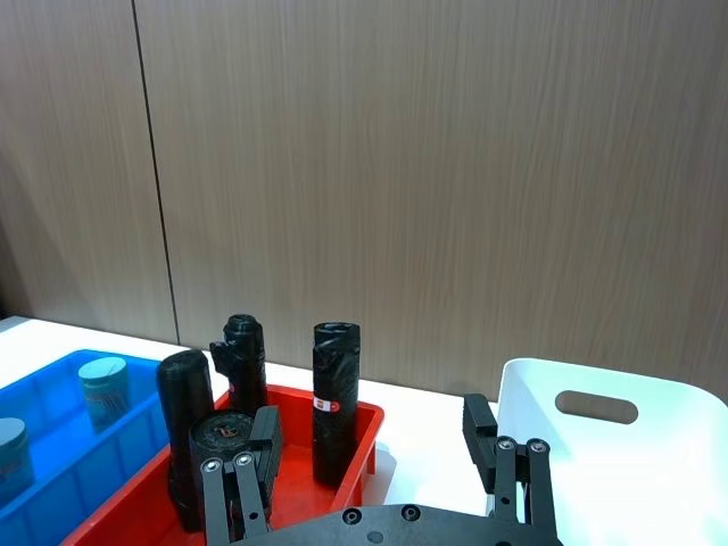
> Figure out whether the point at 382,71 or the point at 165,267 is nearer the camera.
point at 382,71
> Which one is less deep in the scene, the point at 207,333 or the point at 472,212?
point at 472,212
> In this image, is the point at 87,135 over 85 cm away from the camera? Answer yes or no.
No.
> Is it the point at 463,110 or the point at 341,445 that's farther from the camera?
point at 463,110
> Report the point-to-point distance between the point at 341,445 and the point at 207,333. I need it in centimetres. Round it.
38
